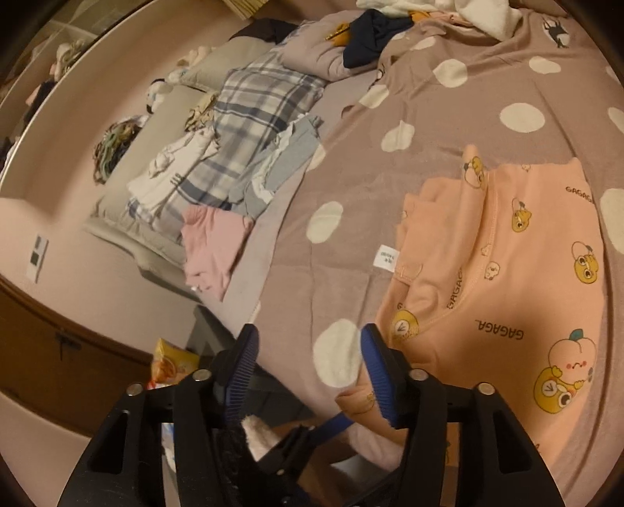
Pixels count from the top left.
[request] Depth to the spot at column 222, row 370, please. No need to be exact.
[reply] ~78 mm
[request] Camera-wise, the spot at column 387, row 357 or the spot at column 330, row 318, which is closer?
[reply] The spot at column 387, row 357
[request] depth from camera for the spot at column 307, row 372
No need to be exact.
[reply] ~241 mm
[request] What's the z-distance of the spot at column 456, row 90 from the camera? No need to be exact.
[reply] ~248 mm
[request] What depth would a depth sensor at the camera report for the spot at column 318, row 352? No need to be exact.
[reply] ~240 mm
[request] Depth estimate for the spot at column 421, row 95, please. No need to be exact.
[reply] ~292 mm
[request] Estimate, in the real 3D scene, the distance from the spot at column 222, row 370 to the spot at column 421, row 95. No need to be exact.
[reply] ~443 mm
